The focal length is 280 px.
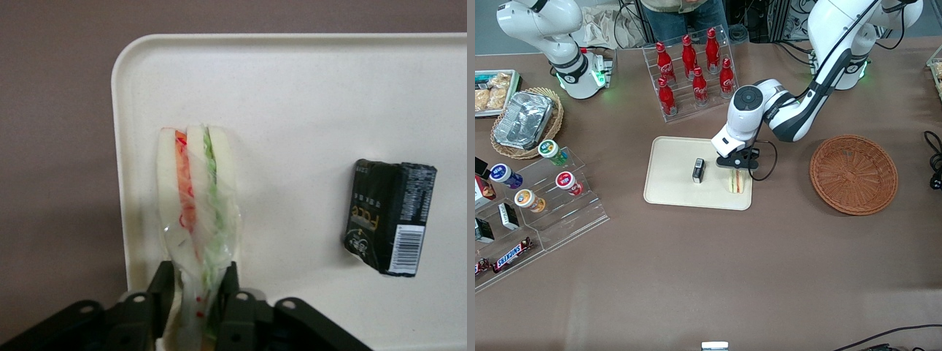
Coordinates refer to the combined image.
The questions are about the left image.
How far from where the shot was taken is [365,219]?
0.656 ft

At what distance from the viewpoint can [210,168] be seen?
18.1cm

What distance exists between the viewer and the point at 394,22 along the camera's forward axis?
8.41 inches

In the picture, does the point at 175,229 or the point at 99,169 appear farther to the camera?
the point at 99,169

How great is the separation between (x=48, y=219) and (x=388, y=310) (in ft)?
0.952

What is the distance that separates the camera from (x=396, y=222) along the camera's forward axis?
178mm

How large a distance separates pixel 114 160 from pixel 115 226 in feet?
0.169

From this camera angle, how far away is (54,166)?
0.696ft

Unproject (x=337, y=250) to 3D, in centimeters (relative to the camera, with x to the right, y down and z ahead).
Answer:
(8.5, 5.9, 23.3)

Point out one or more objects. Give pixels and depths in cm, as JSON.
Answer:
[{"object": "carton", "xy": [390, 216], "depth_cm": 17.9}, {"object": "tray", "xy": [306, 96], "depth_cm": 21.4}, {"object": "sandwich", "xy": [196, 211], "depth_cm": 15.9}]

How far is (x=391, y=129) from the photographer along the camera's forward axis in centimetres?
22.2

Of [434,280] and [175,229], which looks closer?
[175,229]

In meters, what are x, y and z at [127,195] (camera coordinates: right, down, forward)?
(-0.081, 0.012, 0.211)

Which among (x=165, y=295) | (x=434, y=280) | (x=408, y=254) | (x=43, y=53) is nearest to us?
(x=165, y=295)

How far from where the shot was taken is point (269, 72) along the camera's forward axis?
0.690 ft

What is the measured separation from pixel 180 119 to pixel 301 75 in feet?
0.316

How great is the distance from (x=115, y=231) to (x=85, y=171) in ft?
0.167

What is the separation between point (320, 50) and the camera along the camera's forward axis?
0.692 ft
